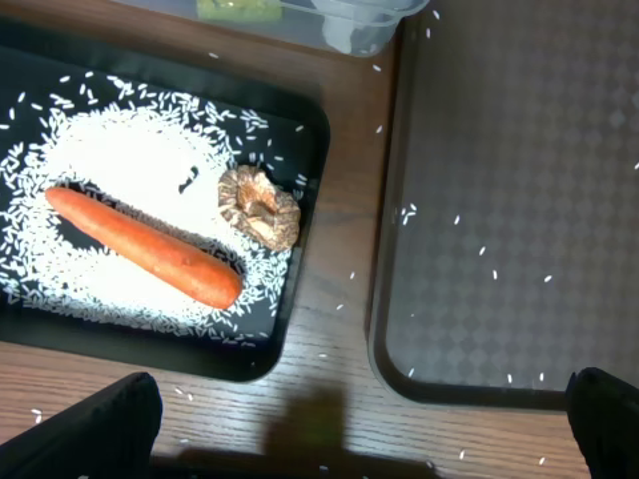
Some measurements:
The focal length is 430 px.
If this image were displayed mirrored, would the part of the black tray at pixel (29, 52) show up on the left or right half?
A. left
B. right
-> B
If the orange carrot were pushed to the left in the image, would it end up nearer the photo's centre?
A. yes
B. no
-> B
